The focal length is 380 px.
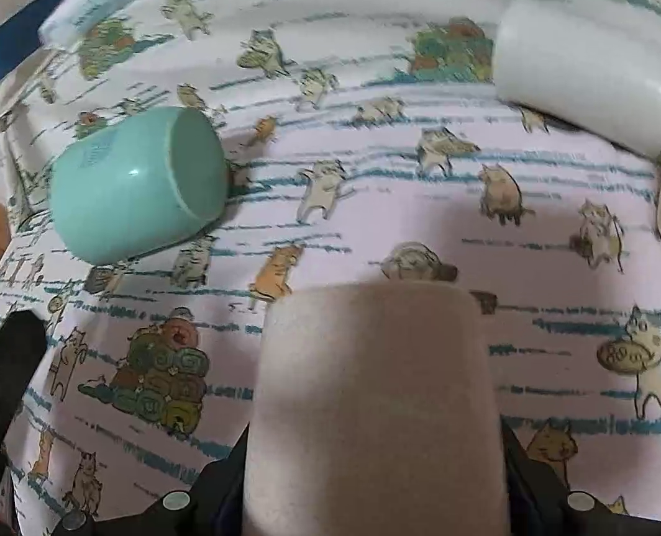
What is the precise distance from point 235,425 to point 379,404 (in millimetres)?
105

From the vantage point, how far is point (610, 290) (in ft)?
0.45

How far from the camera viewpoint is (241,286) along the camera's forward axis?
7.84 inches

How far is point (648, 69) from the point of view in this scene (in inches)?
5.21

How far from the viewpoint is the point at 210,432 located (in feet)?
0.52

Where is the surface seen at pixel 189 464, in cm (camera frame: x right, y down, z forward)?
(-6.8, 8.7, 15.1)

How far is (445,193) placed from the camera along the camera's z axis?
199 mm

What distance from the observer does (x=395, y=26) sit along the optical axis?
24.7 cm

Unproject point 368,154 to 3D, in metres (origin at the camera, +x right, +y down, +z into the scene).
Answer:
(0.022, -0.073, 0.235)

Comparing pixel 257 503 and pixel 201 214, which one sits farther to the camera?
pixel 201 214

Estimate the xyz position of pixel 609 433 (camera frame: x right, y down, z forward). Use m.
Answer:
(0.105, 0.059, 0.105)

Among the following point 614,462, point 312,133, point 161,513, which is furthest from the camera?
point 312,133

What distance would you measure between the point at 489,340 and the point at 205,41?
0.31 meters

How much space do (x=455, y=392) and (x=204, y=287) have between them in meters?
0.17

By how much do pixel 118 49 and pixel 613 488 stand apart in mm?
458

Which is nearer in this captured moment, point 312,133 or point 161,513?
point 161,513

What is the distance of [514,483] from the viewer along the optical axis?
0.07m

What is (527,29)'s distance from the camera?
169mm

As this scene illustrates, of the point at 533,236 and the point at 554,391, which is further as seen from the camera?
the point at 533,236

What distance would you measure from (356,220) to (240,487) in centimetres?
15.2

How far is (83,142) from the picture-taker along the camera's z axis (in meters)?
0.19

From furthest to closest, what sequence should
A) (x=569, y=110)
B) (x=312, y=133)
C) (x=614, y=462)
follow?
(x=312, y=133)
(x=569, y=110)
(x=614, y=462)

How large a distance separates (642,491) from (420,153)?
21.2 centimetres
